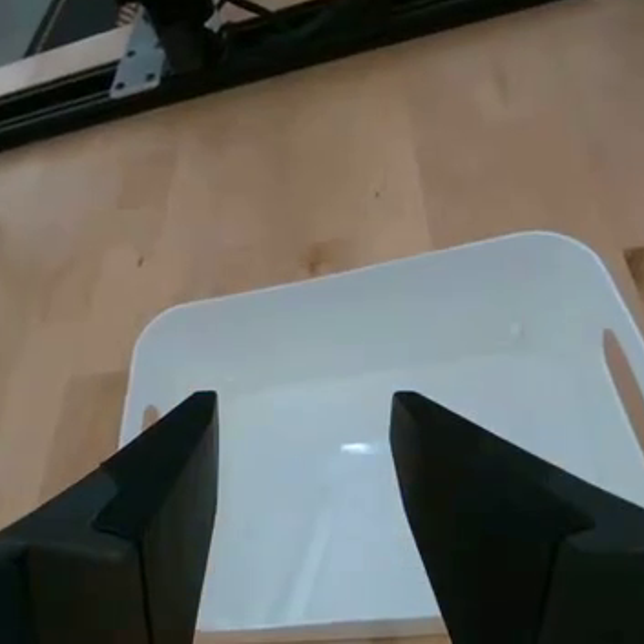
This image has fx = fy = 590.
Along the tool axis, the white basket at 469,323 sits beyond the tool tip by 164 millimetres.
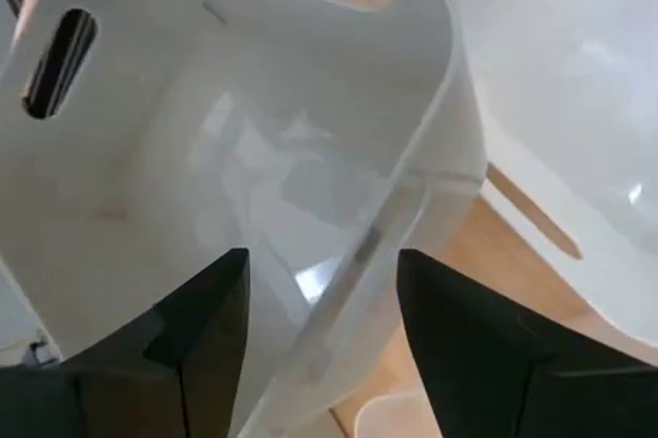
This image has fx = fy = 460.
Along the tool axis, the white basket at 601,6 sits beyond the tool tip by 116 millimetres.
